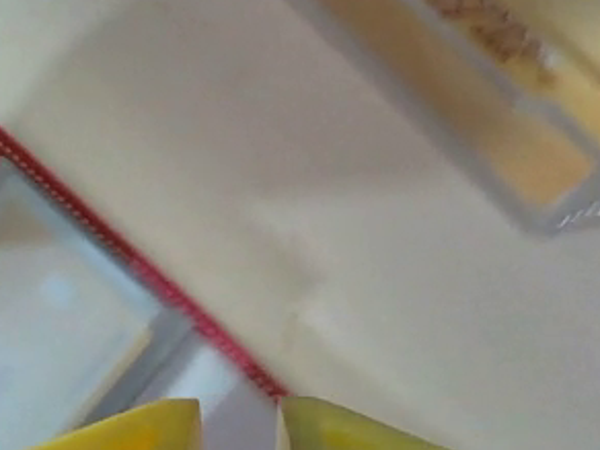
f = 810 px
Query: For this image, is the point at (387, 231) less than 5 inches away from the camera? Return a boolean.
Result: false
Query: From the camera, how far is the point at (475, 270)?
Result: The camera is 203 millimeters from the point at (475, 270).
